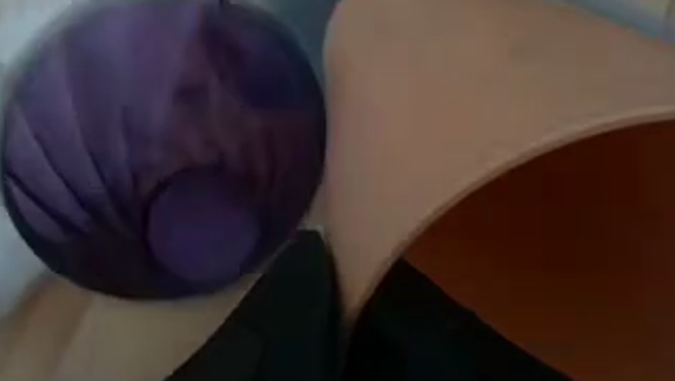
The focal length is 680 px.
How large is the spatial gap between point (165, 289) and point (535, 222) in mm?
98

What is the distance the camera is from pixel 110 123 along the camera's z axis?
18.5cm

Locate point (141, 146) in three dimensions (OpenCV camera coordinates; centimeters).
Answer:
(-5.5, -1.2, 18.6)

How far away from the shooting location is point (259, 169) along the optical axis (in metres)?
0.197

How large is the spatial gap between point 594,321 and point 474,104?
7.1 centimetres

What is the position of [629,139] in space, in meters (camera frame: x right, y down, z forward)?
(0.059, -0.010, 0.143)

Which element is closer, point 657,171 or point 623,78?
point 623,78

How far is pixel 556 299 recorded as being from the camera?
148 millimetres

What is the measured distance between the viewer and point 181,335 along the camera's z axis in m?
0.330

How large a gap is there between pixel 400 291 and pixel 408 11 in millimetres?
81

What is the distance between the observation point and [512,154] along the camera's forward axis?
0.251 ft

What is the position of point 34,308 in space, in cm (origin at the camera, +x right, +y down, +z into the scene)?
(-16.2, 6.3, 35.5)

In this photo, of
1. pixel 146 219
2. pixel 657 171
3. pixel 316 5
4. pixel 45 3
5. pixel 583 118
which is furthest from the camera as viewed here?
pixel 45 3

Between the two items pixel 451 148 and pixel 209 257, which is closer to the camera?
pixel 451 148

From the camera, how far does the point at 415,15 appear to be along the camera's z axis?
141 millimetres

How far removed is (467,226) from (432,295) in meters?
0.083

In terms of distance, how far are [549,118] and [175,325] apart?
0.281 meters

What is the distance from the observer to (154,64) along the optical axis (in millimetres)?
191

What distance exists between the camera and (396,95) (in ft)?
0.360

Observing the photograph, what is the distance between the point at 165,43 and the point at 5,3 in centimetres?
23.9

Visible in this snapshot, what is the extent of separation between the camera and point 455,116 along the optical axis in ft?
0.300

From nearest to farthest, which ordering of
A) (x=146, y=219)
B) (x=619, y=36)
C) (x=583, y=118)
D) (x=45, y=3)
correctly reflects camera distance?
(x=583, y=118) → (x=619, y=36) → (x=146, y=219) → (x=45, y=3)
